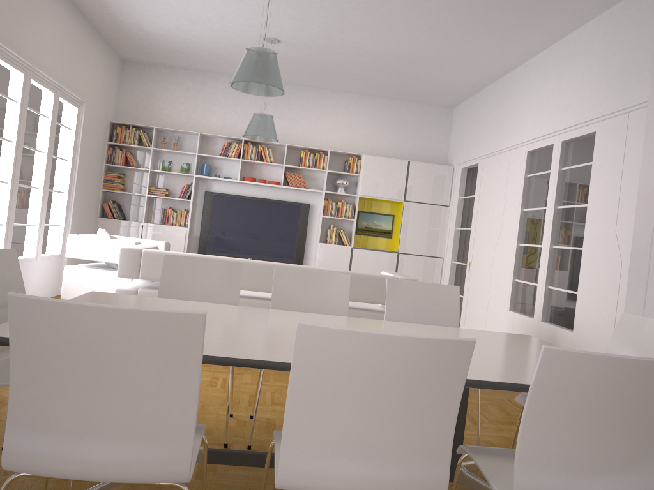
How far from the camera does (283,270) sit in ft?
11.4

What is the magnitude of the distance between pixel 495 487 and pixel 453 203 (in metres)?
7.37

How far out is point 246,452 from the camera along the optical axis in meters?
2.43

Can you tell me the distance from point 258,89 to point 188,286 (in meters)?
2.08

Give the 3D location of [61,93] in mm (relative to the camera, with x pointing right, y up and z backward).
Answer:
(-3057, 1611, -6524)

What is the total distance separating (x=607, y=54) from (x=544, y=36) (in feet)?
3.30

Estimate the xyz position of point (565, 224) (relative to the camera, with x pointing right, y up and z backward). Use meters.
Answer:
(2.35, 0.09, -5.57)

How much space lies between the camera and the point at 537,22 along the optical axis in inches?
222

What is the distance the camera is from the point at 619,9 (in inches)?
197

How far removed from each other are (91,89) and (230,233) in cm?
284

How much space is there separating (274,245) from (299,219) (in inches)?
22.5

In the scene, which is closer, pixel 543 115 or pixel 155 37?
pixel 543 115

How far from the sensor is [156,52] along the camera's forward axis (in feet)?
27.0

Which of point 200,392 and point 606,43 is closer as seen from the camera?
point 200,392

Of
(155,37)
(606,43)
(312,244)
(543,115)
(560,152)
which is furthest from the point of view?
(312,244)

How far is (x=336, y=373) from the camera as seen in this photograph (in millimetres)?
1464

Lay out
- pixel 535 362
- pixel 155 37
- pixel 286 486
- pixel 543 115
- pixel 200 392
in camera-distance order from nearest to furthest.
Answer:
pixel 286 486 < pixel 535 362 < pixel 200 392 < pixel 543 115 < pixel 155 37

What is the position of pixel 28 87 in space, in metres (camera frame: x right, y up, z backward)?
(-2.98, 1.46, -5.65)

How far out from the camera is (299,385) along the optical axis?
58.5 inches

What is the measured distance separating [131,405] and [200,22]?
20.2 feet

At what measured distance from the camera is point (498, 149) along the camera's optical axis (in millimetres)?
7245

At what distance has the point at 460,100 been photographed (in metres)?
8.90
